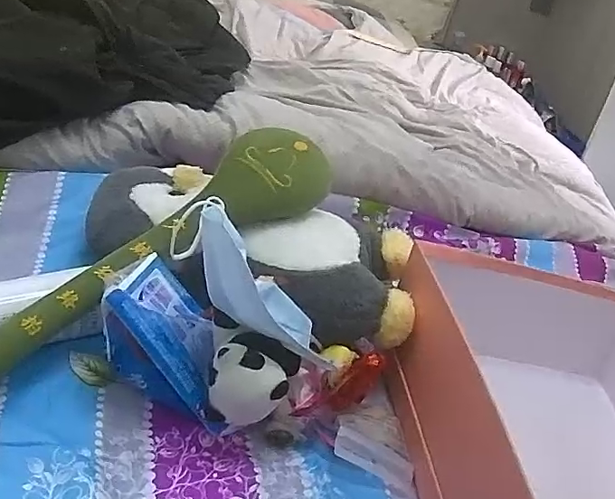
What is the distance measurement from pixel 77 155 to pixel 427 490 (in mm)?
547

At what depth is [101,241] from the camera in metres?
0.625

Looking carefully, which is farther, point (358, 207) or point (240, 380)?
point (358, 207)

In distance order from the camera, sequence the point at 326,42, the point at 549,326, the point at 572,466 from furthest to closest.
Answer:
the point at 326,42 → the point at 549,326 → the point at 572,466

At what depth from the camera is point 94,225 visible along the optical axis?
63.5 centimetres

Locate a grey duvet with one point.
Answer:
[372, 105]

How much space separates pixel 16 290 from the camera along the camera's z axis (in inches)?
20.48

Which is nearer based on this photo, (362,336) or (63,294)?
(63,294)

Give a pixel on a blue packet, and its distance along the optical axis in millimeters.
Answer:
[155, 340], 485 millimeters

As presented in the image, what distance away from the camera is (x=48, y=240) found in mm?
670

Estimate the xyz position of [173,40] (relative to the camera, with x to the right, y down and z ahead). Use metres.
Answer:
(-0.211, -0.356, 1.088)

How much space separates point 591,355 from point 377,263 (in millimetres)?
302

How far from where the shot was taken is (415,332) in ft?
2.016

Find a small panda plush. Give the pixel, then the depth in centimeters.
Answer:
(250,385), 47.8 centimeters

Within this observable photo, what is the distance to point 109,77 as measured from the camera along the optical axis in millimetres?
806

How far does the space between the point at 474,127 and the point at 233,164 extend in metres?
0.752

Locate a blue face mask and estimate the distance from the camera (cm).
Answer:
(236, 277), 47.7 cm

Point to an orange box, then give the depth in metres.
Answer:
(471, 421), 0.482 metres

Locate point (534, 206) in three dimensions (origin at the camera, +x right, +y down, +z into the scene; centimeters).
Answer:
(36.6, -7.8, 105.6)

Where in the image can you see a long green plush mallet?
[93, 282]

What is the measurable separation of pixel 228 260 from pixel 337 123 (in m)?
0.517

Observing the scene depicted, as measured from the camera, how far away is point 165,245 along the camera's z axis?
0.571m

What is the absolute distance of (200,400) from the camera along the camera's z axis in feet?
1.628
